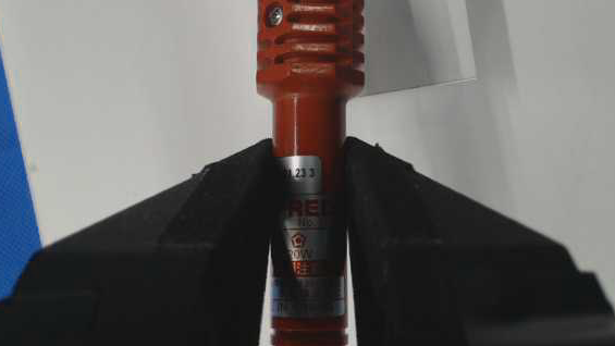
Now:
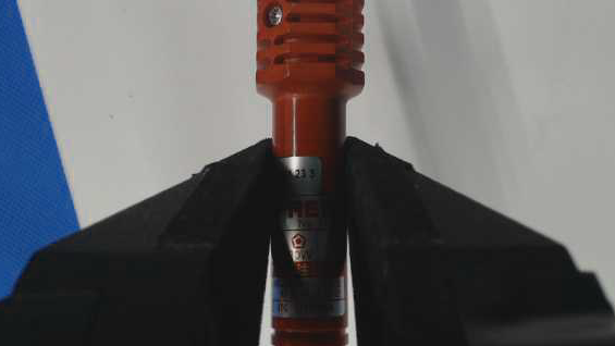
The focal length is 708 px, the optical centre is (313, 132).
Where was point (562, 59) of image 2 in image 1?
hidden
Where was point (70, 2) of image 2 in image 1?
[80, 178]
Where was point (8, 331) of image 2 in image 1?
on the gripper
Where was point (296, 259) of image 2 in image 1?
moved
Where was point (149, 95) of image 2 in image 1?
hidden
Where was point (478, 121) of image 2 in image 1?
hidden
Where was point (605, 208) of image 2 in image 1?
out of view
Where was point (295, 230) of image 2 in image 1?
moved
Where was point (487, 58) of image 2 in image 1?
hidden
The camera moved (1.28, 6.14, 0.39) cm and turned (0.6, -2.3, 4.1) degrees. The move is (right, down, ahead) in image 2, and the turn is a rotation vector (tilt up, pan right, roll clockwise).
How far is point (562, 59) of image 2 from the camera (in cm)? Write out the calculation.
In image 1: hidden, so can't triangulate
Depth by eye ≈ 20.8 cm
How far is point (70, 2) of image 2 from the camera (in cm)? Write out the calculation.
In image 1: (80, 178)
Lens distortion: small
Without the rotation = (80, 178) rotated by (-0.6, 2.3, -4.1) degrees = (115, 200)
Parallax in y = 200 - 2 = 198 px
Pixels from centre = 200 - 132 = 68 px
Depth = (focal length * move down - pixels from centre * move ahead) / parallax = (708 * 6.14 - 68 * 0.39) / 198 = (4347.12 - 26.52) / 198 = 4320.6 / 198 = 21.8 cm
